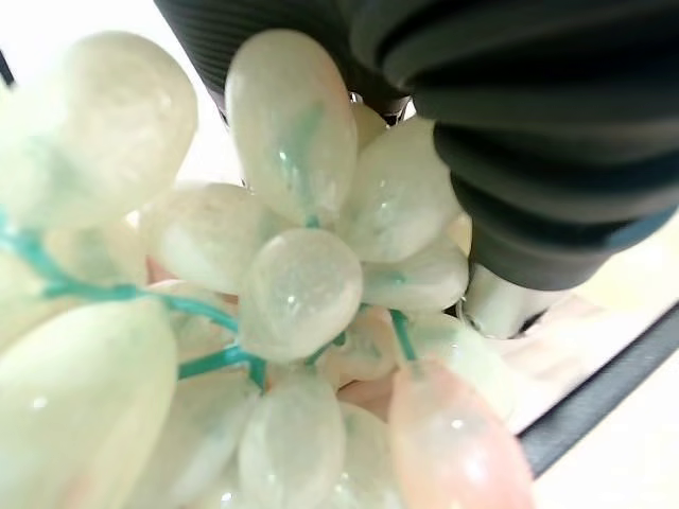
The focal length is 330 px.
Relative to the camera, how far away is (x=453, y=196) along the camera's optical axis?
64mm

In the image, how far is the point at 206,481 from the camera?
2.65 inches

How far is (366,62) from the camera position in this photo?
5.3 cm

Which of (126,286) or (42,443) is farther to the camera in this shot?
(126,286)

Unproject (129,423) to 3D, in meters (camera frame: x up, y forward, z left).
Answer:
(-0.028, 0.062, 0.040)

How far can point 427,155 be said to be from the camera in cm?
6.2

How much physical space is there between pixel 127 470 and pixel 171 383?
16 mm

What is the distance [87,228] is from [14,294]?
1.9 cm

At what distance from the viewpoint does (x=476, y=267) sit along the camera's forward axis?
0.077m

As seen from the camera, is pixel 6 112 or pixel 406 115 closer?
pixel 6 112

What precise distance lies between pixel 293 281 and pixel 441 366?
0.047 m

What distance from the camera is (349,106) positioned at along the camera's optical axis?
65mm

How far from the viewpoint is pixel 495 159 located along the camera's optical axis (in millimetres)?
51

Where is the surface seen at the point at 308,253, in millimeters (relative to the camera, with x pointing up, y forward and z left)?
(4, 63, 7)

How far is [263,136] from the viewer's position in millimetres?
61

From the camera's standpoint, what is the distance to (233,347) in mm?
77

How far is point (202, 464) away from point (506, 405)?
7.7 cm

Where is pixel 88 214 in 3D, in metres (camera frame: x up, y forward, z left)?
(0.011, 0.061, 0.047)

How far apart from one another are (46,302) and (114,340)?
2.0cm
